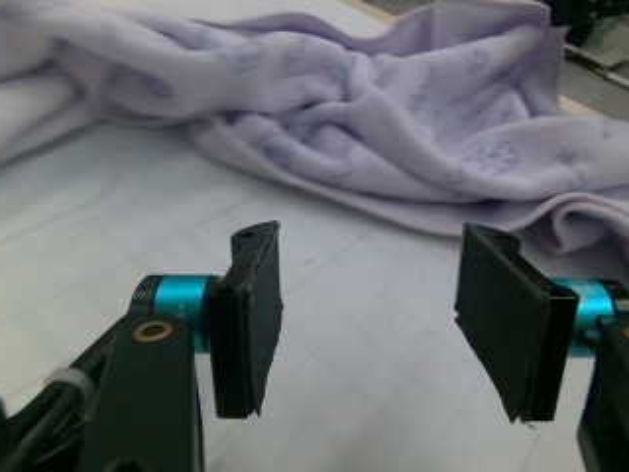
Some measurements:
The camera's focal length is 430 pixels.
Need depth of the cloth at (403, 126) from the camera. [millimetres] ~197 millimetres.
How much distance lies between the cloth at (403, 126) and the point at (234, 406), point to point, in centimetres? ~15.7 centimetres.
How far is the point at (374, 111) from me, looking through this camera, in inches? ~7.9 inches.
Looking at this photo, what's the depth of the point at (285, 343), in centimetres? ~14.5 centimetres.
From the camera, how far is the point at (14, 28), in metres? ~0.165 metres.
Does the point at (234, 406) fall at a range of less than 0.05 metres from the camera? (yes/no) No.
